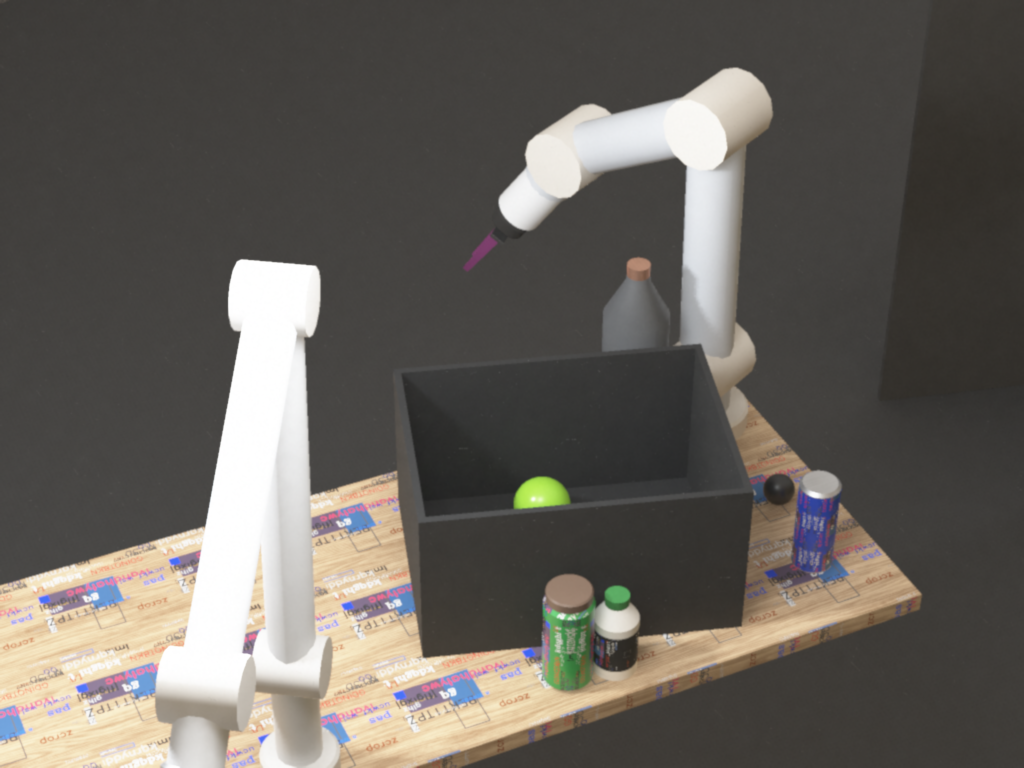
The camera's distance to the bottle at pixel (616, 636) comes out to 257 cm.
Comparing how far point (284, 566) and the ball at pixel (779, 489) are from the camera, the farther is the ball at pixel (779, 489).
The camera's distance to the can at pixel (816, 521) comes out to 271 cm.
The camera sees point (157, 92) at a depth of 527 cm.
Comparing how far point (803, 254) and the jar at pixel (568, 632) are from the camera, the nearer is the jar at pixel (568, 632).
